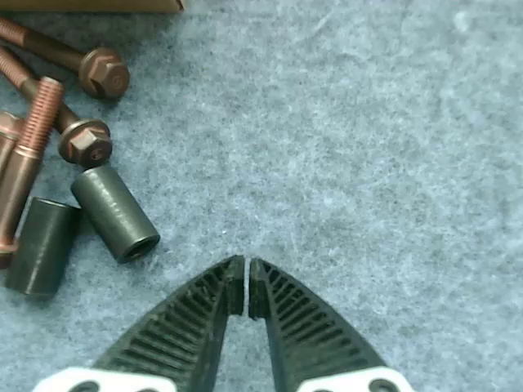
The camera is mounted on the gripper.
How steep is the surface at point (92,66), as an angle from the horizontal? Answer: about 20°
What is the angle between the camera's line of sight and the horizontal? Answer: about 79°
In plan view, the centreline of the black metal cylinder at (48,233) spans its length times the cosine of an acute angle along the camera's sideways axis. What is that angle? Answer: about 76°
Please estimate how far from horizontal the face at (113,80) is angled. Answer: about 80°
